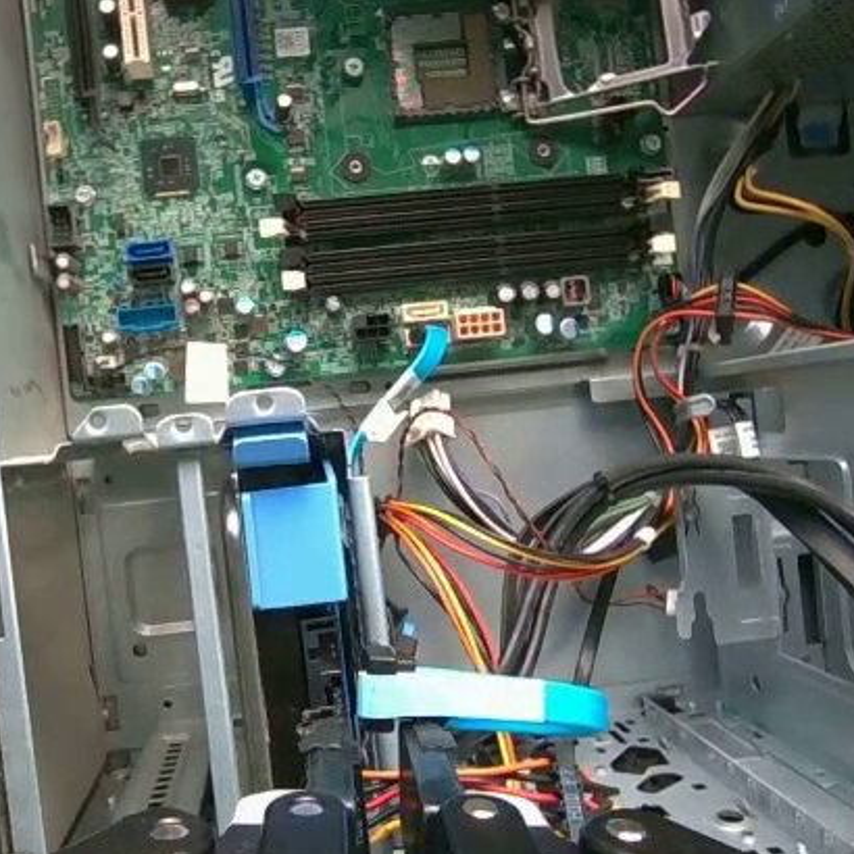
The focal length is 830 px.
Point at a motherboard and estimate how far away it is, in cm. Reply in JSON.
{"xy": [309, 165], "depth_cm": 31.9}
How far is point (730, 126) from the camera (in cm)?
33.9
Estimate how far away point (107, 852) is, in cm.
9.9
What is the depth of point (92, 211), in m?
0.315
